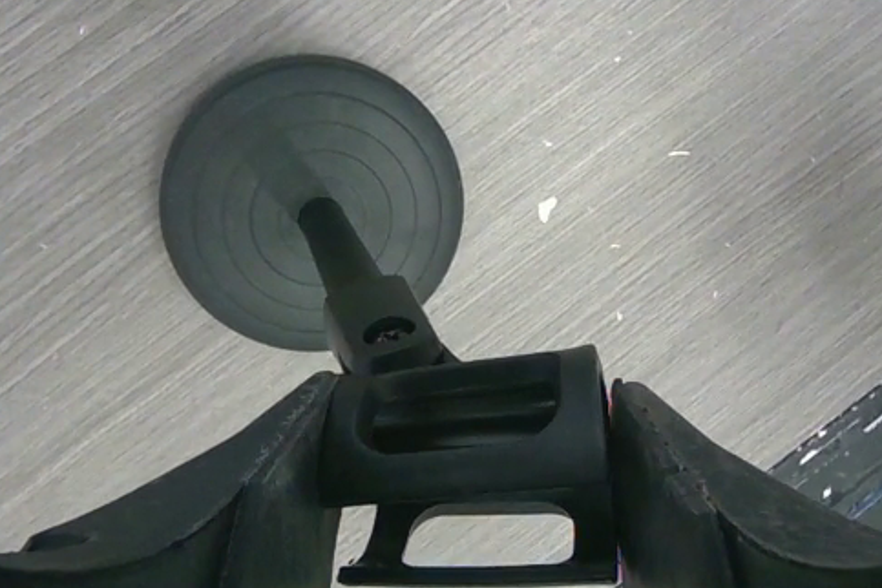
Query: How far in the gripper's pointing direction does the black round-based stand located at [307, 130] lie beyond the fingertips? (Unit: m) Round it. Just the number.
Result: 0.14
Query: am i left of the black round-based stand located at [307, 130]
Yes or no?
Result: no
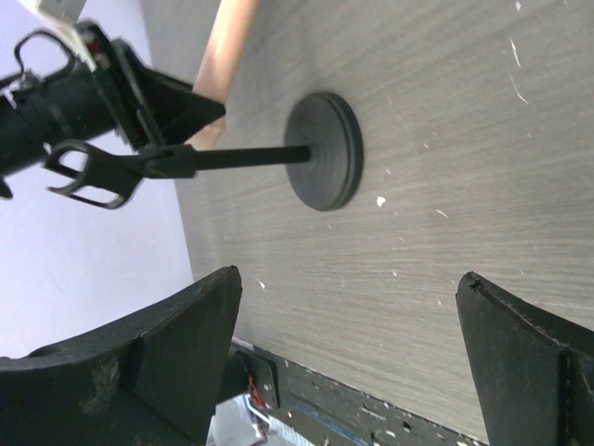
Query: How far in the gripper's pointing direction does the black stand located at [320, 155] lie beyond the fingertips? (Unit: m) Round it. Just the number.
Result: 0.20
Query: am i left of the black stand located at [320, 155]
Yes or no?
Result: no
